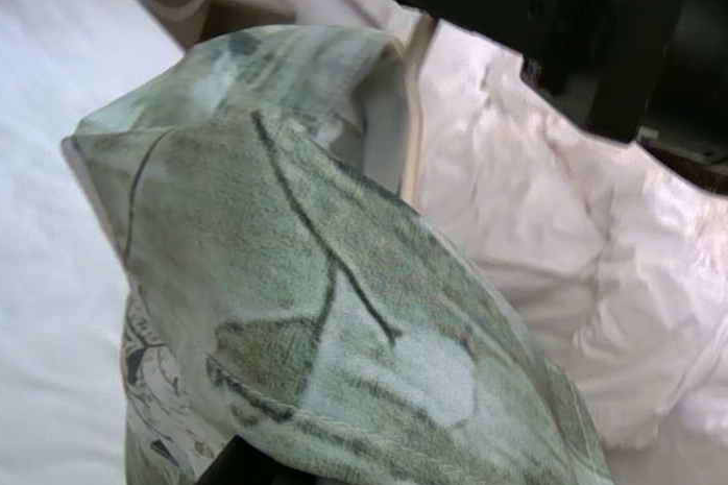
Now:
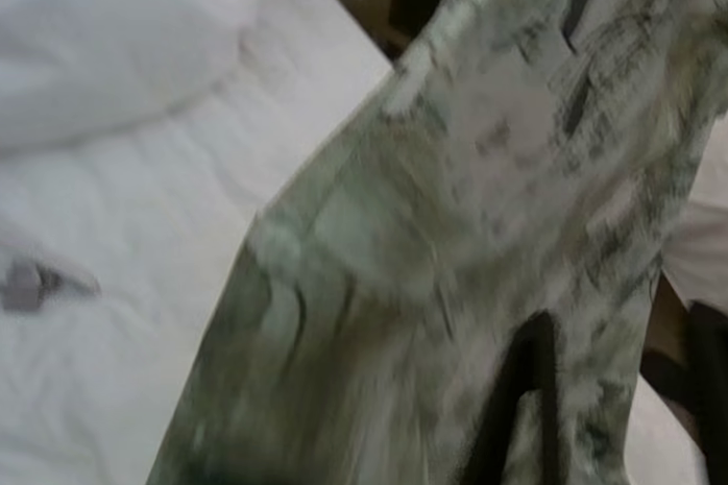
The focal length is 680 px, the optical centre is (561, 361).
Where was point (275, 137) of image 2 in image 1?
[37, 79]
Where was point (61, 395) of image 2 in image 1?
out of view
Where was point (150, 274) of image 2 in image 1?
out of view
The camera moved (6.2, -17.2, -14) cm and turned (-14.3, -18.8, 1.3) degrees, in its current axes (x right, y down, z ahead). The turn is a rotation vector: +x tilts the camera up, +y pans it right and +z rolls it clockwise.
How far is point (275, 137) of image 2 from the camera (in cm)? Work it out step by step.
In image 1: (37, 79)
Lens distortion: small
With the camera's turn undone = (37, 79) rotated by (14.3, 18.8, -1.3) degrees = (281, -62)
Shift in y = -62 - 137 = -199 px
Pixels from centre = -62 - 361 = -423 px
Depth = (focal length * move down - pixels from centre * move ahead) / shift = (680 * (-17.2) - (-423) * (-14)) / (-199) = (-11696 - 5922) / (-199) = -17618 / (-199) = 88.5 cm
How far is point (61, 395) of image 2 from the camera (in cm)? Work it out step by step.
In image 1: out of view, so can't triangulate
Depth: about 62.8 cm
